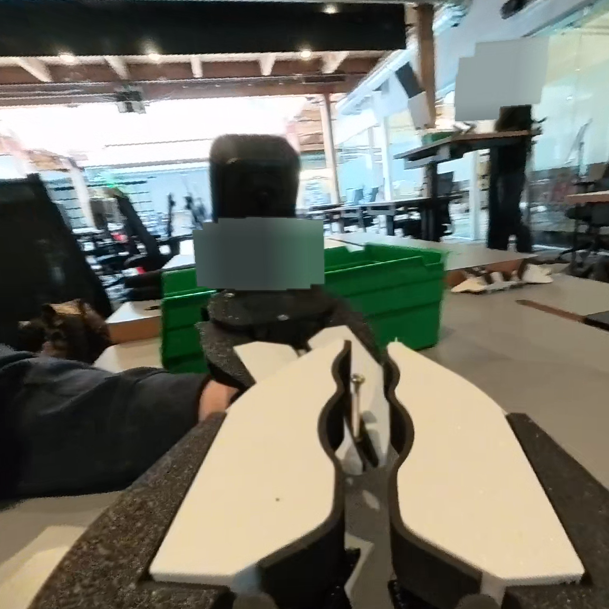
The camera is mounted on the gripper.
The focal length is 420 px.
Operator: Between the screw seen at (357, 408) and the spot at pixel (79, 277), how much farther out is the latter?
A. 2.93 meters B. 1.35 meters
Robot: B. 1.35 meters
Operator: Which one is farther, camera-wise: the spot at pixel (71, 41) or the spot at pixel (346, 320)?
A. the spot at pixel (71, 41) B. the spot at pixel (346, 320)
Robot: A. the spot at pixel (71, 41)
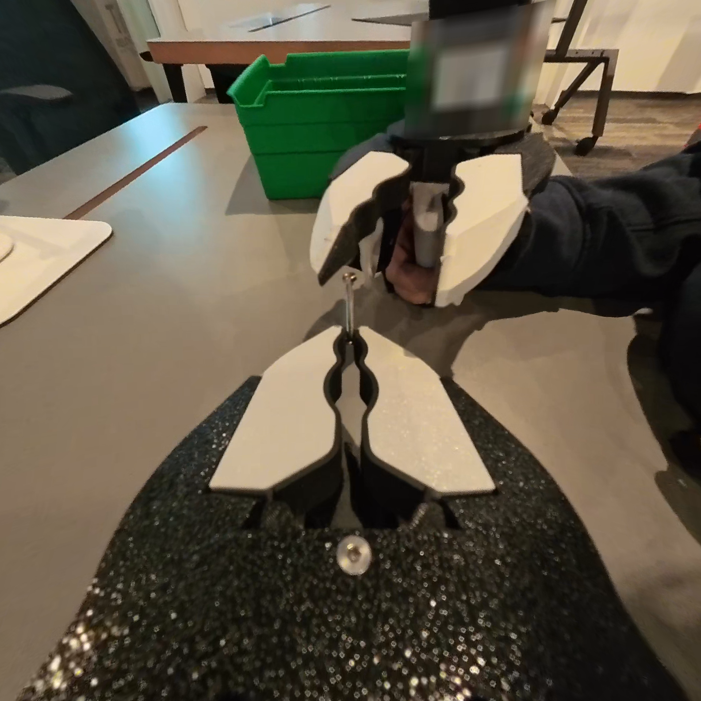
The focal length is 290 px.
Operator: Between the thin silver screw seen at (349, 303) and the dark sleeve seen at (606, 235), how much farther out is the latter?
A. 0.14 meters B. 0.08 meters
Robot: B. 0.08 meters
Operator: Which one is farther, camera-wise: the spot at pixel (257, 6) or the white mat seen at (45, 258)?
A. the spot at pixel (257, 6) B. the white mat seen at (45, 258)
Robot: A. the spot at pixel (257, 6)
